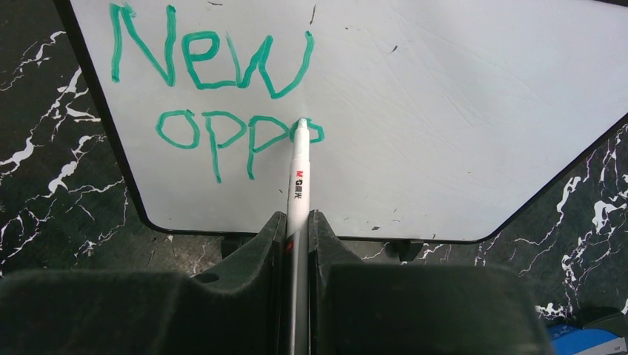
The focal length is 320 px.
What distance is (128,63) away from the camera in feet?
0.475

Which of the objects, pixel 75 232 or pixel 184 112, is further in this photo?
pixel 75 232

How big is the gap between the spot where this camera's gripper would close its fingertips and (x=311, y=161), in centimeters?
6.0

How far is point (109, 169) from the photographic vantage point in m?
0.264

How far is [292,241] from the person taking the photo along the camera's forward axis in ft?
0.416

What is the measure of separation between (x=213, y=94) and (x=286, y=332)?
117mm

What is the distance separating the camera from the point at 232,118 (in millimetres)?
173

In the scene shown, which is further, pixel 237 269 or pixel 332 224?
pixel 332 224

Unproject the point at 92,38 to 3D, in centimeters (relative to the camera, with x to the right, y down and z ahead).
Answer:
(-9.5, -6.1, 13.5)

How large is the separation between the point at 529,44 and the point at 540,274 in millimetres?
299

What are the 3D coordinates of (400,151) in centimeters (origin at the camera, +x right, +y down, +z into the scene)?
(5.3, -1.8, 19.9)

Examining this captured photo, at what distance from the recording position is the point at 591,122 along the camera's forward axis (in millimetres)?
188

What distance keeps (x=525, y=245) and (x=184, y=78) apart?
37.1 cm

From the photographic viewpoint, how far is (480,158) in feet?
0.680

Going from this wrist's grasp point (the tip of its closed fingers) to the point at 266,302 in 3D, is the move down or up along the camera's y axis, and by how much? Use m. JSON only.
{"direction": "down", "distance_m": 0.017}

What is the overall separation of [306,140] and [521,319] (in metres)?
0.141

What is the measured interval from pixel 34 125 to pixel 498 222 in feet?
1.273

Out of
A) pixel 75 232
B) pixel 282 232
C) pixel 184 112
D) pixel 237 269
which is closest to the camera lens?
pixel 237 269

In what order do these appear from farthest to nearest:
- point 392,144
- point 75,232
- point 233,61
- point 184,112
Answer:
point 75,232 > point 392,144 > point 184,112 > point 233,61

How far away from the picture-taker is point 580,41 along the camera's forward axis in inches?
5.91

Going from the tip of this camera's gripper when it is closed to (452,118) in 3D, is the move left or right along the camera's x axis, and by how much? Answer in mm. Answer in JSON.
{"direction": "right", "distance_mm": 86}

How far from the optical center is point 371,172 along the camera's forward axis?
212 mm

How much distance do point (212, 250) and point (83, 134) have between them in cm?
14.3

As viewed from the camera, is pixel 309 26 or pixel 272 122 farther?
pixel 272 122

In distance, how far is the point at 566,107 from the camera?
17.9 cm

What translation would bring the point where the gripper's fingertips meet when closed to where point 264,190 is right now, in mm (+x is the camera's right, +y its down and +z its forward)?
(-26, -11, 73)

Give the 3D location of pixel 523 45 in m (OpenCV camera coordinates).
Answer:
(0.099, -0.064, 0.150)
